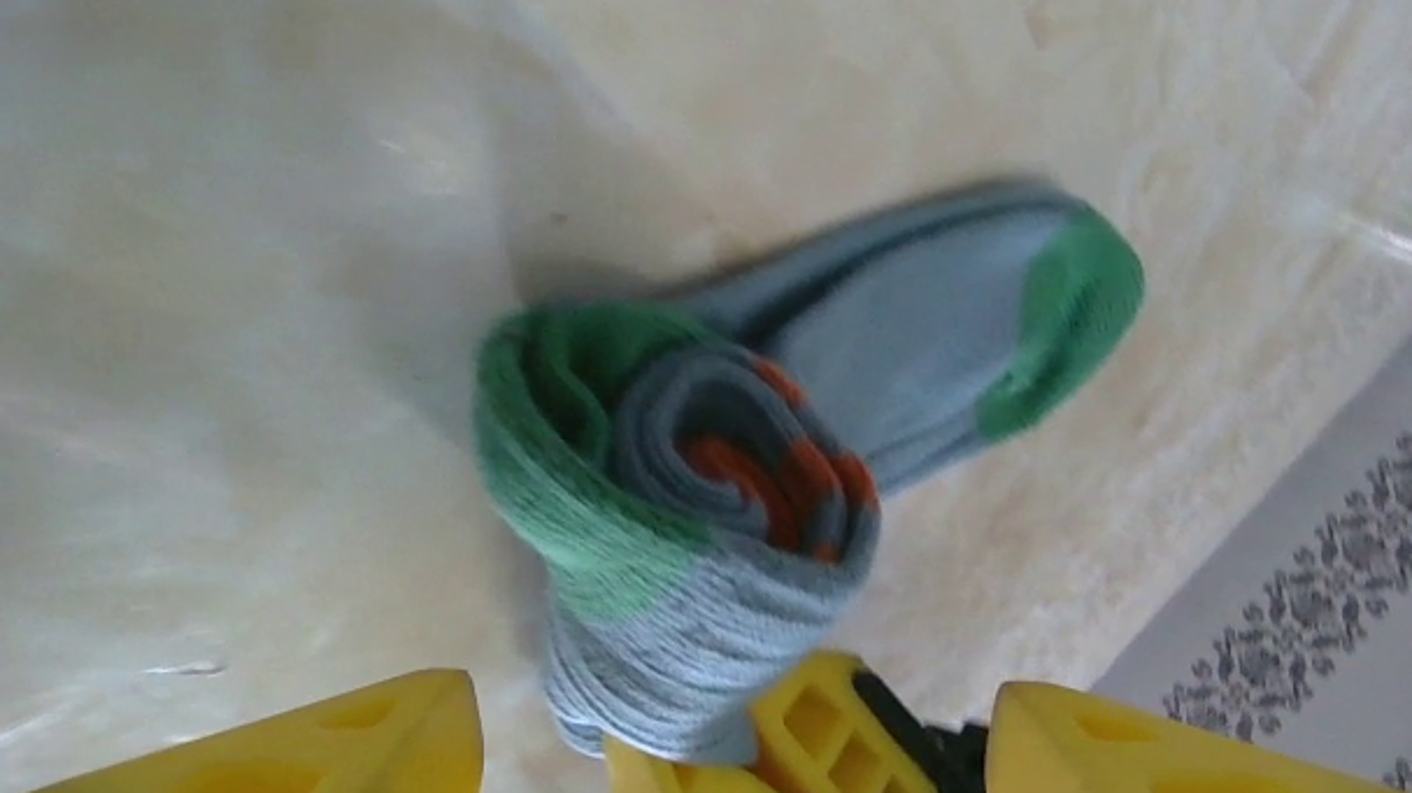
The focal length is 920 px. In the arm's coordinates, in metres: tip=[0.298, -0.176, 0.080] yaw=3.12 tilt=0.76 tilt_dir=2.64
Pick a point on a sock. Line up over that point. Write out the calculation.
Sock: pixel (701, 522)
Where the gripper would land: (560, 519)
Error right in the picture ≈ 0.015 m
Error up in the picture ≈ -0.003 m
Picture right, in the arm's axes = (cos(yaw), sin(yaw)) = (cos(3.12), sin(3.12)) = (-1.000, 0.022)
Picture up, in the arm's axes = (-sin(yaw), cos(yaw)) = (-0.022, -1.000)
Move = error right · picture right + error up · picture up = 0.015 · (-1.000, 0.022) + (-0.003) · (-0.022, -1.000) = (-0.015, 0.003) m
Goal = tip + move = (0.298, -0.176) + (-0.015, 0.003) = (0.283, -0.173) m
Length of the move = √((-0.015)² + 0.003²) = 0.015 m
Already lined up (within 0.02 m)? 0.015 < 0.02, so yes
